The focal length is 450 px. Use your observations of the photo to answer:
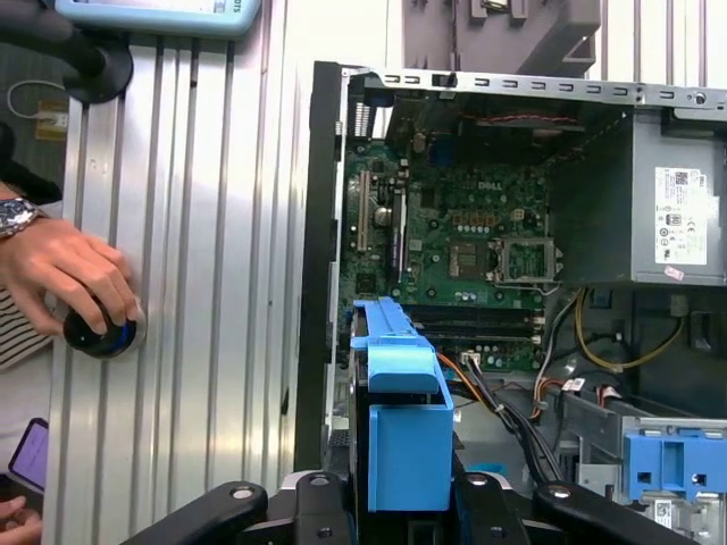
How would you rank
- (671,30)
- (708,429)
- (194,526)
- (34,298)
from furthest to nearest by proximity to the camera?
(671,30)
(34,298)
(708,429)
(194,526)

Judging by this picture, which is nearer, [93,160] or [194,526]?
[194,526]

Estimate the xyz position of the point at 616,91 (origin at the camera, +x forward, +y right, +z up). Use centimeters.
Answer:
(34.7, 19.9, 14.5)

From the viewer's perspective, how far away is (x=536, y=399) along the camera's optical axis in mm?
467

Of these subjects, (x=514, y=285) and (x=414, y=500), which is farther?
(x=514, y=285)

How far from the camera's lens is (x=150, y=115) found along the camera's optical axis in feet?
1.672

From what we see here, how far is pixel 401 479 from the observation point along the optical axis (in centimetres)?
10.8

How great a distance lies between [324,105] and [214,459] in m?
0.388

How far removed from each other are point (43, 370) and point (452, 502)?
0.783 meters

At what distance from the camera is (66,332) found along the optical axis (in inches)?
17.47

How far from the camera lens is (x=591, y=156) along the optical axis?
1.384ft

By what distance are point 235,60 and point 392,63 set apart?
7.13 inches

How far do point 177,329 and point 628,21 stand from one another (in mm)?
640

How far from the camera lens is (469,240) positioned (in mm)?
494

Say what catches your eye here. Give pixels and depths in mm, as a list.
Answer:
- blue bracket [398,421]: 108 mm
- black knob [103,332]: 440 mm

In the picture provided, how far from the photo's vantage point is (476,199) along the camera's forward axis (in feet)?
1.628

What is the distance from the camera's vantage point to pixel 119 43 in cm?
50.8

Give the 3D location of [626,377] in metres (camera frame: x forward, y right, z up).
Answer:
(0.488, 0.290, -0.109)
